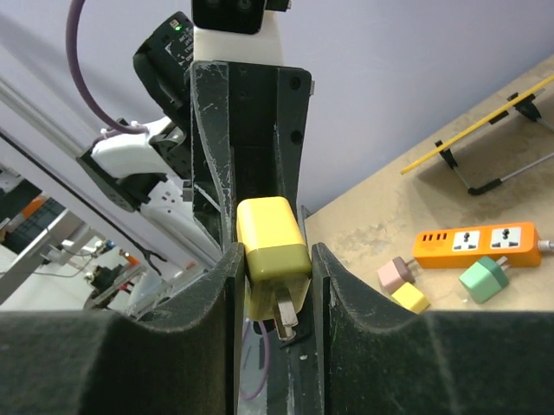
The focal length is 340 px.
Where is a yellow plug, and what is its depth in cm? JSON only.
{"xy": [278, 258], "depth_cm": 13.7}
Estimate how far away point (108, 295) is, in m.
1.739
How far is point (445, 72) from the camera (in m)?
0.720
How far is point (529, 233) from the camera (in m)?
0.421
